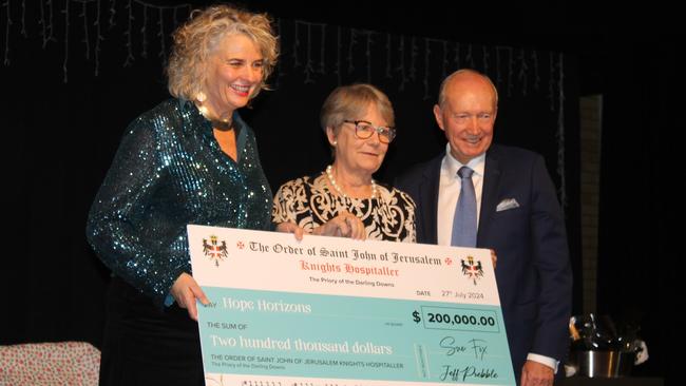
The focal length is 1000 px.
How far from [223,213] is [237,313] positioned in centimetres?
28

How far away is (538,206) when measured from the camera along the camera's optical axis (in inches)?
146

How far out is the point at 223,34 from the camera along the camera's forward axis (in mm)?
2902

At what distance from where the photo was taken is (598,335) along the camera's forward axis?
5414mm

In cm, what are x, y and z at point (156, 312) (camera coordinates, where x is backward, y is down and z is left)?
(-267, 32, 50)

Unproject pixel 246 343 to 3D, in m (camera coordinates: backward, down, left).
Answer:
(-2.75, 0.41, 0.27)

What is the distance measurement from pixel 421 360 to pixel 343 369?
27cm

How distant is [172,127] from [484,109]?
1482 millimetres

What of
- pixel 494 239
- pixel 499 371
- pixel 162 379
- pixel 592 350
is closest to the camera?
pixel 162 379

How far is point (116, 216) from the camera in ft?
8.71

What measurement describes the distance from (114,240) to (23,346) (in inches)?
71.1

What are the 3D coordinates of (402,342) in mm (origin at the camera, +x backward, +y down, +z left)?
(-3002, 448, -179)

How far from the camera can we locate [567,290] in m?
3.67

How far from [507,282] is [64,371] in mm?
1944

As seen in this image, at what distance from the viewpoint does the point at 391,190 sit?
3.71 metres

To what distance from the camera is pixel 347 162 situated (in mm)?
3619

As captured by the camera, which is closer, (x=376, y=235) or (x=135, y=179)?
(x=135, y=179)

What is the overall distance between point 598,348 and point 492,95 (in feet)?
6.91

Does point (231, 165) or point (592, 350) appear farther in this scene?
point (592, 350)

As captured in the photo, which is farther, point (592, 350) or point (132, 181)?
point (592, 350)

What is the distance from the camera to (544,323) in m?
3.61

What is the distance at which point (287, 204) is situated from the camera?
3496 millimetres

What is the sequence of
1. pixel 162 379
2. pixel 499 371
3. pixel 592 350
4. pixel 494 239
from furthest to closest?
1. pixel 592 350
2. pixel 494 239
3. pixel 499 371
4. pixel 162 379
